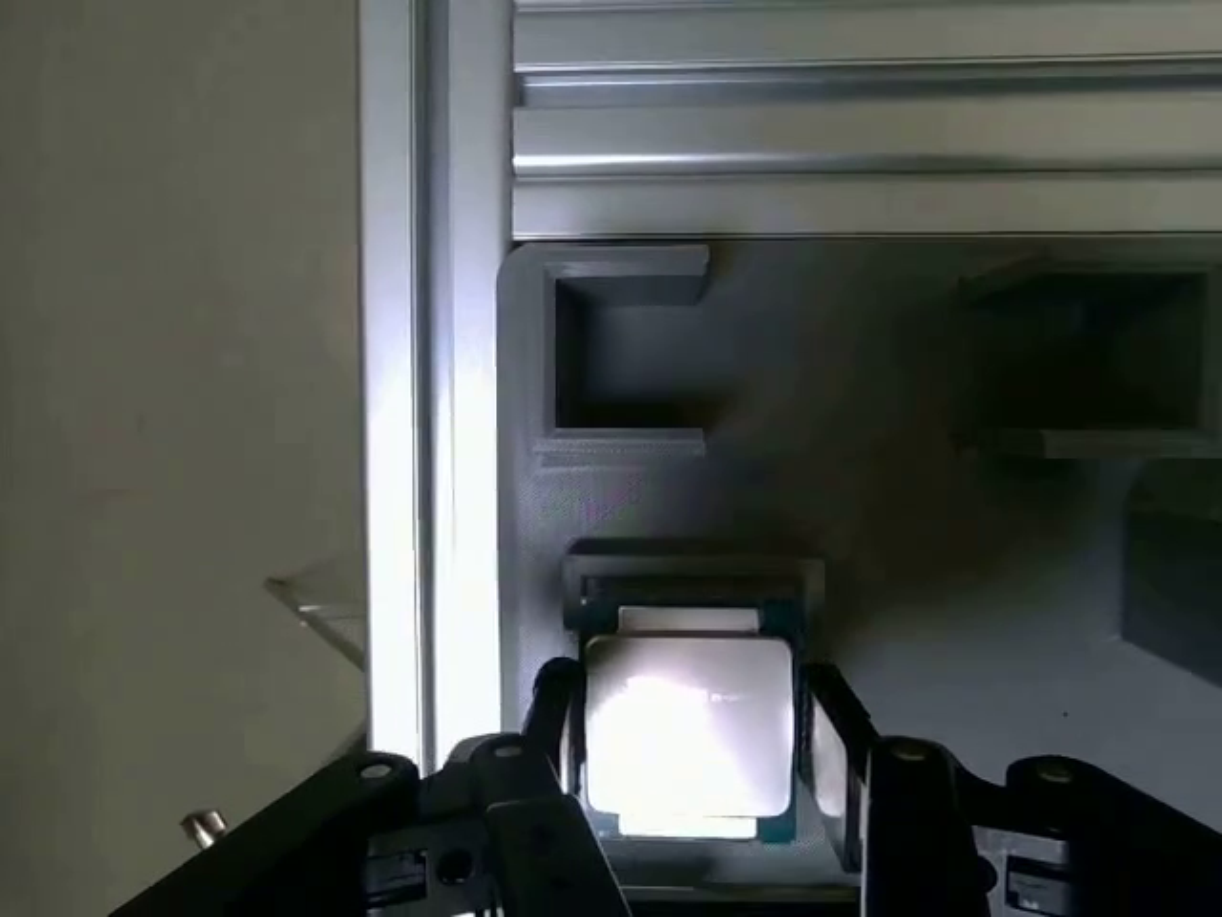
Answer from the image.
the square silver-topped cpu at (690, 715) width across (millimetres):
40
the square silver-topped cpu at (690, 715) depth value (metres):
0.145
